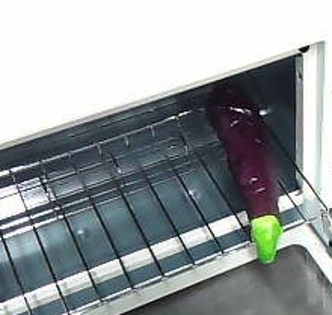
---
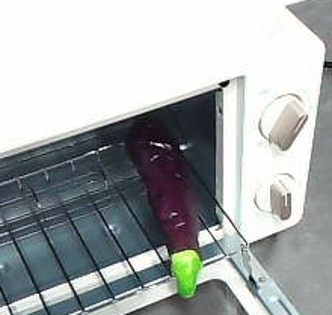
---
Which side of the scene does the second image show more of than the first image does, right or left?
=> right
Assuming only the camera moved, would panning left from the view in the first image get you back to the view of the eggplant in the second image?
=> no
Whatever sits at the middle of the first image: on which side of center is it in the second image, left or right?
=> left
